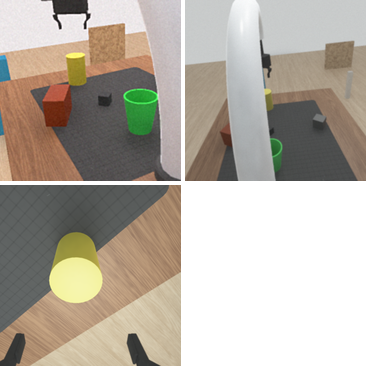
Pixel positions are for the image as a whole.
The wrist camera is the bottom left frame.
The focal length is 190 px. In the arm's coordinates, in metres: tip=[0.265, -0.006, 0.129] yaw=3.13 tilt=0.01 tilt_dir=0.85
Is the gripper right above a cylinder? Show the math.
Cylinder: pixel (76, 269)
Going straight down, the gripper lands at: (76, 280)
Error right in the image ≈ 0.000 m
Error up in the image ≈ 0.015 m
Image right, in the arm's axes = (cos(yaw), sin(yaw)) = (cos(3.13), sin(3.13)) = (-1.000, 0.012)
Image up, in the arm's axes = (-sin(yaw), cos(yaw)) = (-0.012, -1.000)
Move = error right × image right + error up × image up = 0.000 × (-1.000, 0.012) + 0.015 × (-0.012, -1.000) = (0.000, -0.015) m
Target = tip + move = (0.265, -0.006) + (0.000, -0.015) = (0.265, -0.021) m
Length of the move = √(0.000² + (-0.015)²) = 0.015 m
Lined up (within 0.02 m)? 0.015 < 0.02, so yes
